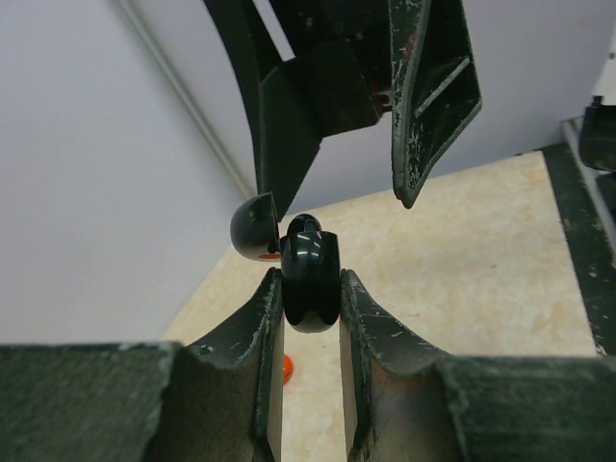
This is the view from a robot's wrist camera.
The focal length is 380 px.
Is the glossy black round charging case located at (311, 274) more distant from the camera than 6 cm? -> Yes
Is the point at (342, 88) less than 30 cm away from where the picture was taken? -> Yes
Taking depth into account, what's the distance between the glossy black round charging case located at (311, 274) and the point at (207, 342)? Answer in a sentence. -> The distance from the glossy black round charging case located at (311, 274) to the point at (207, 342) is 4.4 cm.
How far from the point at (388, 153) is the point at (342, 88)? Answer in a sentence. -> Taking depth into account, the point at (342, 88) and the point at (388, 153) are 63.8 cm apart.
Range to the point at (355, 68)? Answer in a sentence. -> The estimated depth of the point at (355, 68) from the camera is 19.5 cm.
